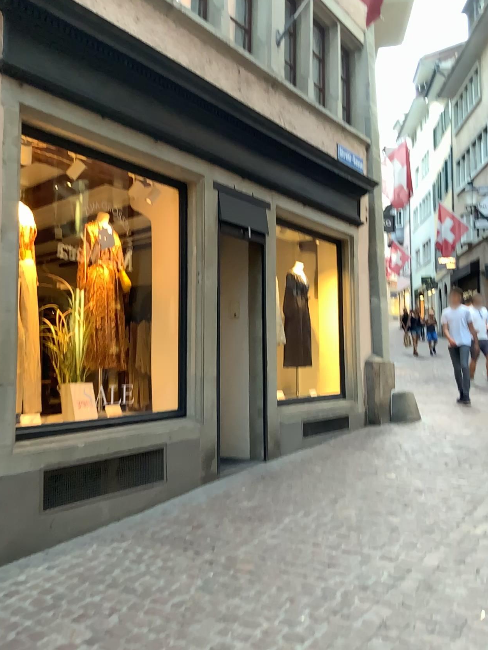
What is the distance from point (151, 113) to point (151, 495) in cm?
282

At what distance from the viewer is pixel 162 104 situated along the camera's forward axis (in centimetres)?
472

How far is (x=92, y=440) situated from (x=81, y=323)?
1034 mm

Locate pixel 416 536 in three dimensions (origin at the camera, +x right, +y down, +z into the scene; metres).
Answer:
(1.06, 1.29, 3.81)

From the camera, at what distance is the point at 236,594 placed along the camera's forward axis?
3043 mm

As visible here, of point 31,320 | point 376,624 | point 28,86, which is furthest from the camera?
point 31,320

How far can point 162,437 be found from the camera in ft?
15.5

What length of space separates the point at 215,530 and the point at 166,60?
339 cm

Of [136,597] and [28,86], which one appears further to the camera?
[28,86]

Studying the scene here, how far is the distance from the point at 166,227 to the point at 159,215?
0.33 ft

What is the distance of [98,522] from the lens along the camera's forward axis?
4.15 meters

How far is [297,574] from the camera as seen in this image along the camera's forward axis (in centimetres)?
328

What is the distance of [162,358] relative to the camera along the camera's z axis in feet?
15.7

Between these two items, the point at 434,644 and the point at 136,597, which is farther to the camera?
the point at 136,597

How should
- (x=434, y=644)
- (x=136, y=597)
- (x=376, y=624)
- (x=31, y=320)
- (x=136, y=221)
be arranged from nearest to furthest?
(x=434, y=644)
(x=376, y=624)
(x=136, y=597)
(x=31, y=320)
(x=136, y=221)

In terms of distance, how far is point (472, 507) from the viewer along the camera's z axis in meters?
4.33

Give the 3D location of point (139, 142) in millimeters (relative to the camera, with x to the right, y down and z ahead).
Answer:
(-757, -1324, 4517)

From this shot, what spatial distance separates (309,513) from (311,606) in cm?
146

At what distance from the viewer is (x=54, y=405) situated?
4.52 meters

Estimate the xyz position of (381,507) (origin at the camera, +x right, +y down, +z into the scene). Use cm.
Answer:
(98, 129, 442)

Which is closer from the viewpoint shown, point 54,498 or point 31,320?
point 54,498

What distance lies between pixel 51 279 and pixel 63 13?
1838 mm

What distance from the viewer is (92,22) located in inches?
156
